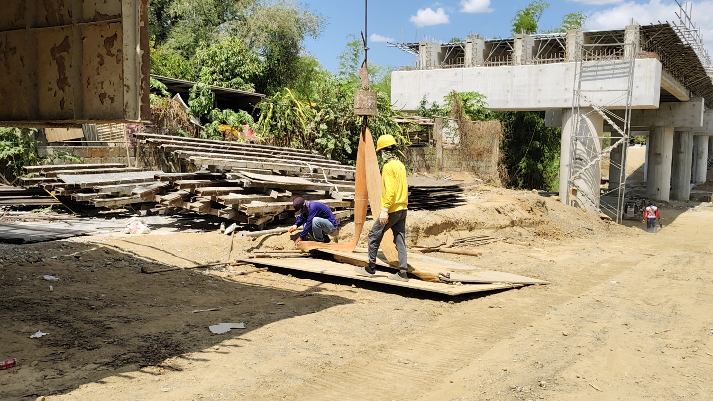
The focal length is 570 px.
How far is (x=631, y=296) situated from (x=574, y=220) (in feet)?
33.3

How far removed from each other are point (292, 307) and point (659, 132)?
28983mm

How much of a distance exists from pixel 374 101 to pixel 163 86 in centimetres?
1341

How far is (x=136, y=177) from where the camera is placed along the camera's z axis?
12698mm

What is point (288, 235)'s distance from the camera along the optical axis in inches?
417

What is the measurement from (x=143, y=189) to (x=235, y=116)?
30.3 feet

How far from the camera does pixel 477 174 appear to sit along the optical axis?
21460 mm

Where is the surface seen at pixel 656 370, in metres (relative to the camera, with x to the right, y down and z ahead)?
(2.74, 1.55, 5.15)

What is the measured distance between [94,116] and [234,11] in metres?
26.4

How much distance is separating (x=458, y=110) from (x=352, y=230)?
12.3m

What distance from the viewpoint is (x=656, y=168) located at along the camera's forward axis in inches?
1201

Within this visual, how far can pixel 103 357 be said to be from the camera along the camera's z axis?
17.0 feet

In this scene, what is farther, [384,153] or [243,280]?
[384,153]

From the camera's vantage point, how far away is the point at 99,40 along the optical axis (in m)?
5.66

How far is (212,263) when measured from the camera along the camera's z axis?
911 cm

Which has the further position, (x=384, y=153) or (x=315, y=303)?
(x=384, y=153)

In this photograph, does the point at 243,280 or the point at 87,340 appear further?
the point at 243,280

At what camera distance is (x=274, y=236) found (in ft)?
34.9

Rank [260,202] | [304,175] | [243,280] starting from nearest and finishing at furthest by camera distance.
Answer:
[243,280]
[260,202]
[304,175]

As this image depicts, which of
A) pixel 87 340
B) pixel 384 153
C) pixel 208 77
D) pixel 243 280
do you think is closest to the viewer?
pixel 87 340

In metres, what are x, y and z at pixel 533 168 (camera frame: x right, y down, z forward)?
(8.54, -1.52, 27.48)

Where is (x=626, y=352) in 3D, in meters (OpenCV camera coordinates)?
(2.70, 1.52, 5.65)

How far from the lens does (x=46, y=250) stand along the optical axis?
898 cm
